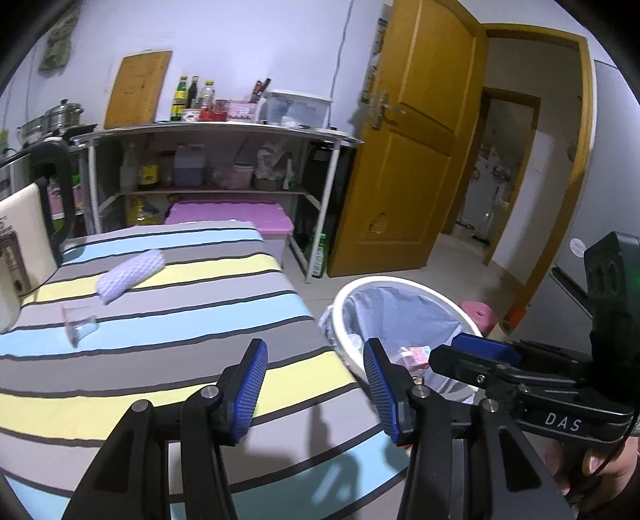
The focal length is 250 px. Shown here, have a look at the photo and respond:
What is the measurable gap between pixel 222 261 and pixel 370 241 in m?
0.99

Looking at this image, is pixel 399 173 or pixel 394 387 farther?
pixel 399 173

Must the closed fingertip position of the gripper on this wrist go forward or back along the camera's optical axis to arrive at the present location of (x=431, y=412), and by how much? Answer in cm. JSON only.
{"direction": "back", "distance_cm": 6.3}

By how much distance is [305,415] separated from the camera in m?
0.18

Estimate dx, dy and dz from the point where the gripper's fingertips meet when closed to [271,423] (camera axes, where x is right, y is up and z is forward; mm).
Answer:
(-35, -79, 35)

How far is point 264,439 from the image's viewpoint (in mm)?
152

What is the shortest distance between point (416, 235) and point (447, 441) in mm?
1466

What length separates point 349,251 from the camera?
1194 mm

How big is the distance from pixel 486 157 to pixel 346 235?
2560 mm

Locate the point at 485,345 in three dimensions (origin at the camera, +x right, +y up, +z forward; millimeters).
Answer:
(128, -51, 151)

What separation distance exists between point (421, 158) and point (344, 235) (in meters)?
0.57

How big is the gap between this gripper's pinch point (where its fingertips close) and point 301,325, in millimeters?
141

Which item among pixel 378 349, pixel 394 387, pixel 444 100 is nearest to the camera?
pixel 394 387

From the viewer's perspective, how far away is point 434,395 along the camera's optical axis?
7.5cm

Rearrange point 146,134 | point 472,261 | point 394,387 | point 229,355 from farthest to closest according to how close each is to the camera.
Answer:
point 472,261, point 146,134, point 229,355, point 394,387

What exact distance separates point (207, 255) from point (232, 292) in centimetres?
9.6

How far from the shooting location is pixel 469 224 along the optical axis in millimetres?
2632

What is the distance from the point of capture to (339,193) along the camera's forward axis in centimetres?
108.7

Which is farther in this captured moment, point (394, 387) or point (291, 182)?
point (291, 182)

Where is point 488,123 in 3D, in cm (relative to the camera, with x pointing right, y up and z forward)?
(206.6, 186.5, 198.9)

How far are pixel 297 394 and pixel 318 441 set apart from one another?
0.158 ft

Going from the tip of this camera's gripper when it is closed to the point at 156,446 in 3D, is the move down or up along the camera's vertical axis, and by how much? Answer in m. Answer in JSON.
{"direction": "down", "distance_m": 0.020}

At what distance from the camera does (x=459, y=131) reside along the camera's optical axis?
106.9 cm

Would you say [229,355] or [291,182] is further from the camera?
[291,182]

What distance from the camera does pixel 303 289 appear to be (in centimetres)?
109.1

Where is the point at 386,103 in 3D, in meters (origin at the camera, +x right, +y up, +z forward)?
(0.291, 0.732, 0.812)

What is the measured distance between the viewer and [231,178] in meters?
1.01
